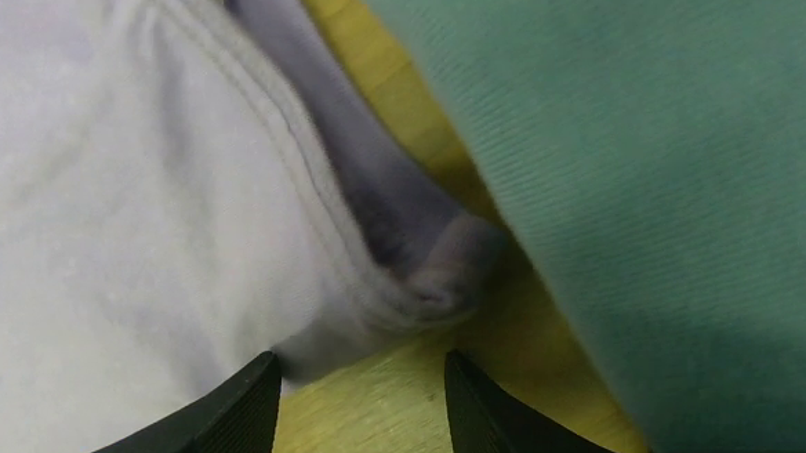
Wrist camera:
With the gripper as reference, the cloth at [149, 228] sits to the left.
